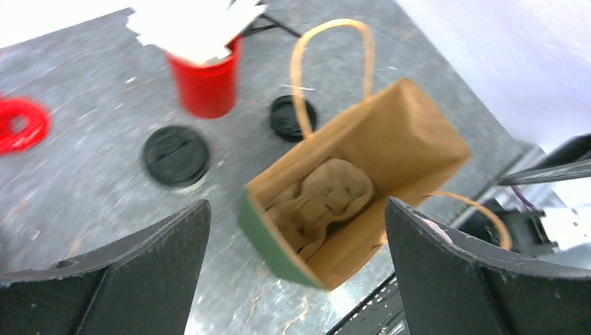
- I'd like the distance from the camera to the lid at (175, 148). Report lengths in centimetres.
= 40.1
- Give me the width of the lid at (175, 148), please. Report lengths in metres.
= 0.083
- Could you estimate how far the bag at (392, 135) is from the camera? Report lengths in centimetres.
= 38.1
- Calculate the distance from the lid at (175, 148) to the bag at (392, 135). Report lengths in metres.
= 0.285
